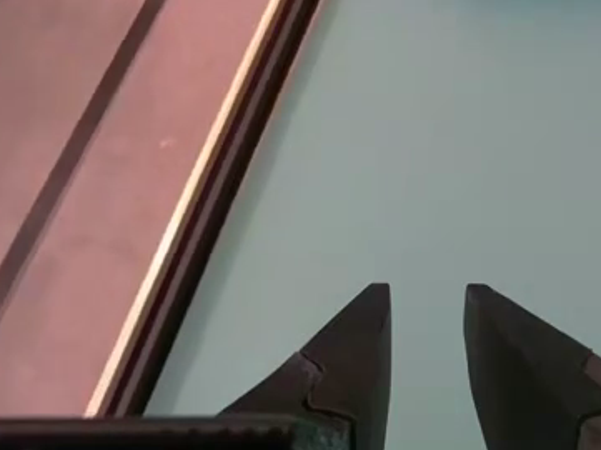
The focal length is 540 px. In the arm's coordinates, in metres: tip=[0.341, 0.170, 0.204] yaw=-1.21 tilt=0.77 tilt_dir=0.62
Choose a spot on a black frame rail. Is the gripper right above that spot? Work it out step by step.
Black frame rail: at (233, 157)
Where the gripper would land: (493, 386)
Error right in the image ≈ -0.159 m
Error up in the image ≈ 0.150 m
Image right, in the arm's axes = (cos(yaw), sin(yaw)) = (cos(-1.21), sin(-1.21)) = (0.353, -0.936)
Image up, in the arm's axes = (-sin(yaw), cos(yaw)) = (0.936, 0.353)
Move = error right × image right + error up × image up = -0.159 × (0.353, -0.936) + 0.150 × (0.936, 0.353) = (0.084, 0.202) m
Target = tip + move = (0.341, 0.170) + (0.084, 0.202) = (0.425, 0.372) m
Distance to move = √(0.084² + 0.202²) = 0.219 m
Lined up (within 0.02 m)? 0.219 ≥ 0.02, so no
